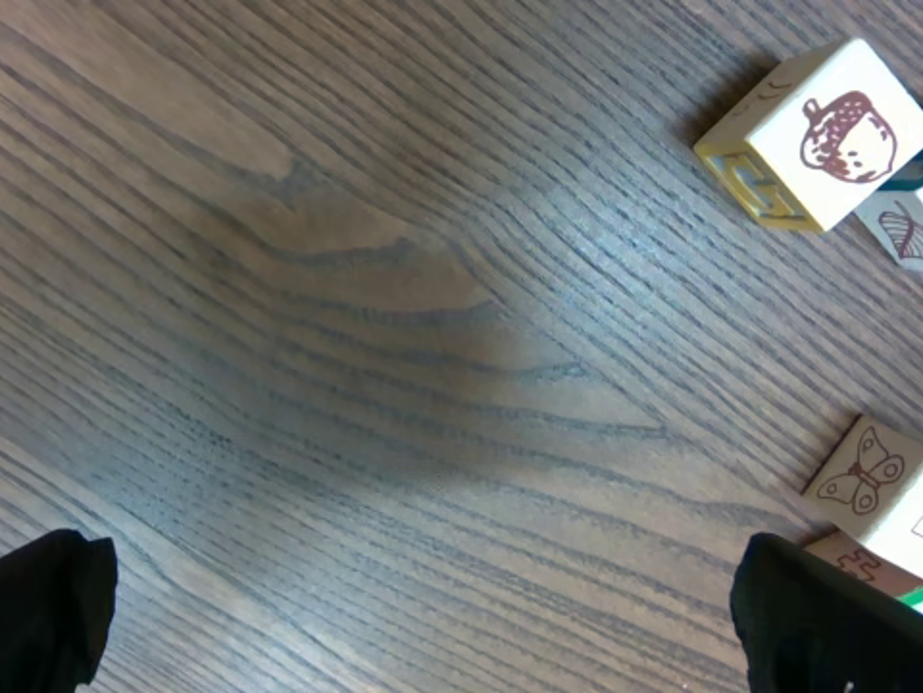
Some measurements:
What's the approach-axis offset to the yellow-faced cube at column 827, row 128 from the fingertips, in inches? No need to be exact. 3 inches
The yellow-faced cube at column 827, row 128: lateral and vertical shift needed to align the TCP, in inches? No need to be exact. right 4 inches, up 2 inches
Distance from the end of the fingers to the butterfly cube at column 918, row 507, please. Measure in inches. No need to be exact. 6 inches
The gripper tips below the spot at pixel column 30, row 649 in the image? no
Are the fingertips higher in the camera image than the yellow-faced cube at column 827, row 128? no
